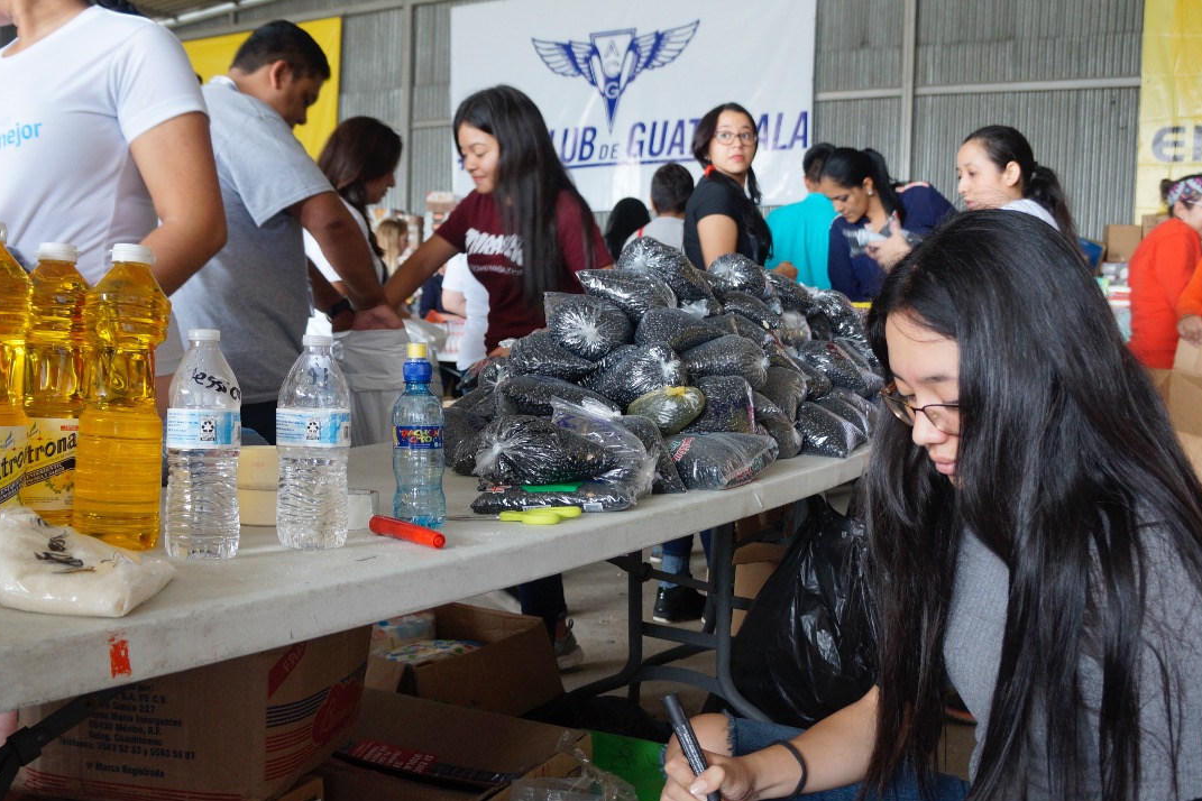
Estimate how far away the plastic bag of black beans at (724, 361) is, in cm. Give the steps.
Opposite edges: (682, 353), (767, 368)
Actual size ≈ 16.2 cm
Size in the image = sqrt((767 - 682)^2 + (368 - 353)^2) = 86 px
Focal length ≈ 1100 px
Depth = focal length * actual size / size in the image = 1100 * 16.2 / 86 = 207.2 cm
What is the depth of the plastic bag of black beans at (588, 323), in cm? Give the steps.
Opposite edges: (545, 300), (631, 337)
Actual size ≈ 17.4 cm
Size in the image = sqrt((631 - 545)^2 + (337 - 300)^2) = 94 px
Depth = focal length * actual size / size in the image = 1100 * 17.4 / 94 = 203.6 cm
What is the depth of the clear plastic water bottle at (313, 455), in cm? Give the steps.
Opposite edges: (313, 335), (313, 549)
Actual size ≈ 24.8 cm
Size in the image = 549 - 335 = 214 px
Depth = focal length * actual size / size in the image = 1100 * 24.8 / 214 = 127.5 cm
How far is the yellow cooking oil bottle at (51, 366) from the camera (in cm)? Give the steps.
Opposite edges: (61, 242), (45, 520)
Actual size ≈ 30.4 cm
Size in the image = sqrt((61 - 45)^2 + (520 - 242)^2) = 278 px
Depth = focal length * actual size / size in the image = 1100 * 30.4 / 278 = 120.3 cm
